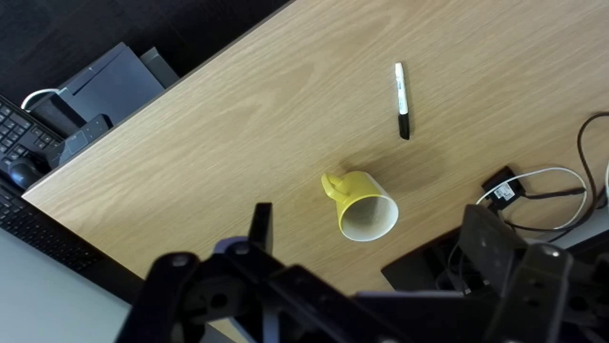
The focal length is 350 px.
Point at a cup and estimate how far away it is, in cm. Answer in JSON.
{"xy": [358, 187], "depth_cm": 56.6}
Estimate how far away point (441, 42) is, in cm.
53.9
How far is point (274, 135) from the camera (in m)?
0.583
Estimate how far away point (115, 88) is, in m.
0.937
